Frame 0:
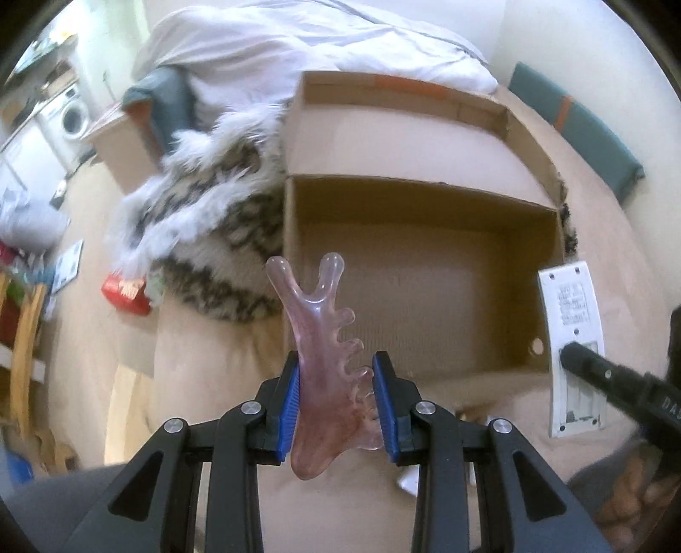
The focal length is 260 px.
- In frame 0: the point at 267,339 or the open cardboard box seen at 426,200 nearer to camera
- the open cardboard box seen at 426,200
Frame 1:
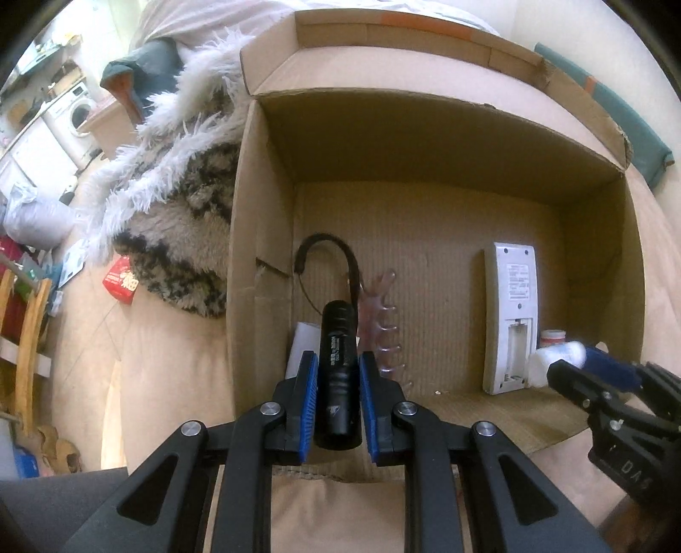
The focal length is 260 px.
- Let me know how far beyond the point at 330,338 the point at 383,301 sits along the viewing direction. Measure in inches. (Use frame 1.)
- 3.1 inches
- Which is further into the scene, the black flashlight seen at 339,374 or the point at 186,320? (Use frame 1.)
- the point at 186,320
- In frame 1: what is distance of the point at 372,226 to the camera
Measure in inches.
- 7.7 inches
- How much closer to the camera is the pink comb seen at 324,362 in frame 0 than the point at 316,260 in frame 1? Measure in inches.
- 3.6 inches
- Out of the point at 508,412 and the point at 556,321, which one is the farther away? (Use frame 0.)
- the point at 508,412
